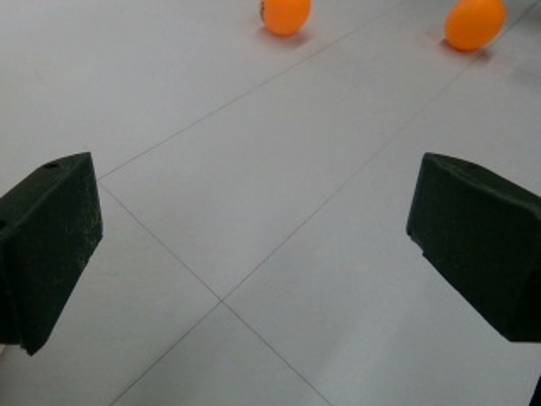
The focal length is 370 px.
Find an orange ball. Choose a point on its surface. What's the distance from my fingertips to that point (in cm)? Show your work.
Where the fingertips would meet: pixel (247, 187), depth ≈ 10.8 cm
Orange ball: pixel (288, 21), depth ≈ 28.0 cm
Ahead = object depth − fingertip depth = 28.0 − 10.8 = 17.2 cm
Right of the fingertips ≈ 3.9 cm
Down from the fingertips ≈ -13.5 cm
Total distance = √(ahead² + right² + down²) = √(17.2² + 3.9² + (-13.5)²) = 22.2 cm
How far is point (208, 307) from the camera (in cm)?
15.0
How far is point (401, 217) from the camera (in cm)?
18.7
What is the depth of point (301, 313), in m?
0.151
